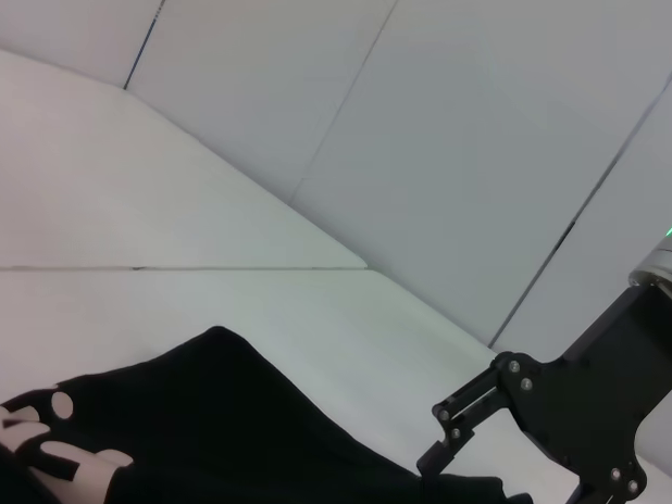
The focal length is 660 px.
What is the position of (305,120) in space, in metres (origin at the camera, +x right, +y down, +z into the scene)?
(-0.049, -0.209, 1.049)

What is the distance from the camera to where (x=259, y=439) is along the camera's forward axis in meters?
0.402

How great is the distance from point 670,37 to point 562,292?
1.103 feet

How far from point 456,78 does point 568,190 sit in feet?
0.724

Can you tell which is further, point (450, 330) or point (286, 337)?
point (450, 330)

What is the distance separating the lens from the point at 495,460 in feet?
1.900

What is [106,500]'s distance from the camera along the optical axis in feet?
0.789

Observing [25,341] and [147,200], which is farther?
[147,200]

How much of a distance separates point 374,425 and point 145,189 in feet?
1.301

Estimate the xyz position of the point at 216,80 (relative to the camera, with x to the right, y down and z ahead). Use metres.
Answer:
(-0.199, -0.287, 1.114)

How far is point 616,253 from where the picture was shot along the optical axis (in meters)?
0.846

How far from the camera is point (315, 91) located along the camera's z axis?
3.403ft

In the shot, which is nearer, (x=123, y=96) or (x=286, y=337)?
(x=286, y=337)

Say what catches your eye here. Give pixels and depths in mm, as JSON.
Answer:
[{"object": "cloth", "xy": [208, 429], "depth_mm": 386}]

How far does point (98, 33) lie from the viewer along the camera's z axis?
1085mm

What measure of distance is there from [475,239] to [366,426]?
47.8cm

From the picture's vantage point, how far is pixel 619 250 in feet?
2.770

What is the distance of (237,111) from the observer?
43.39 inches
